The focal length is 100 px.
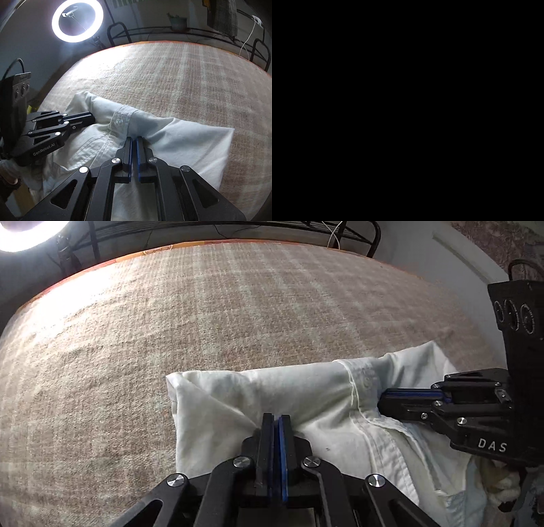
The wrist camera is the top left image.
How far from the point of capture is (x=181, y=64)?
7.87 inches

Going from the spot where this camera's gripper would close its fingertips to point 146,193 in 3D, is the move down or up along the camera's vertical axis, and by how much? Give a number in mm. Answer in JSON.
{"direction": "down", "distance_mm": 54}

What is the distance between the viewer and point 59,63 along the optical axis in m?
1.607

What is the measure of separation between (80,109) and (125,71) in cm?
14.6

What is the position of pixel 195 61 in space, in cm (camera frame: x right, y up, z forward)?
(14.7, 12.4, 19.6)

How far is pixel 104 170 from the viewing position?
0.214 ft

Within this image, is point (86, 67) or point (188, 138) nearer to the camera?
point (188, 138)

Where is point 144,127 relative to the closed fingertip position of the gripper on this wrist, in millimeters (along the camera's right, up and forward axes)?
(11, 19, -1)

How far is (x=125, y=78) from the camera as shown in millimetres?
237

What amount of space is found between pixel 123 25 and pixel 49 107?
1105mm

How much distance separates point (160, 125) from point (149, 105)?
5.7 cm

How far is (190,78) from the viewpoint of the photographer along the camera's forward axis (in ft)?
0.580

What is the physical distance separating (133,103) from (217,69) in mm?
212

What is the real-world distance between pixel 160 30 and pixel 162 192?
1.003m

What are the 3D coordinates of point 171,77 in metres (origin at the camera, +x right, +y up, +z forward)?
(0.075, 0.070, 0.189)

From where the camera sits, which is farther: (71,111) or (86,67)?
(86,67)

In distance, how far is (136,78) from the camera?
0.731 ft

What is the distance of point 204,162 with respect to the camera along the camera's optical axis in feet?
0.277

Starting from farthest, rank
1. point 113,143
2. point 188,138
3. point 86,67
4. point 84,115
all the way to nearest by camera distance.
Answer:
1. point 86,67
2. point 84,115
3. point 113,143
4. point 188,138

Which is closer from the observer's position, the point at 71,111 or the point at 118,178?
the point at 118,178

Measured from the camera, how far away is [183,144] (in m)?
0.104

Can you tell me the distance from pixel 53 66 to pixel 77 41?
6.269 feet

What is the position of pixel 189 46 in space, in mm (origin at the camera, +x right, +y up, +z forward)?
(166, 198, 232)

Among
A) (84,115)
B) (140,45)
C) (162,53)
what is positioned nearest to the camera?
(84,115)

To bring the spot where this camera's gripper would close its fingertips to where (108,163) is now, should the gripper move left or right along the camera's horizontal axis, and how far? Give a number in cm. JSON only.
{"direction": "left", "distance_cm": 2.1}

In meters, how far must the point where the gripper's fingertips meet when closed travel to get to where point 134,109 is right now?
0.042

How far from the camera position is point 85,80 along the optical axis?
31.0 cm
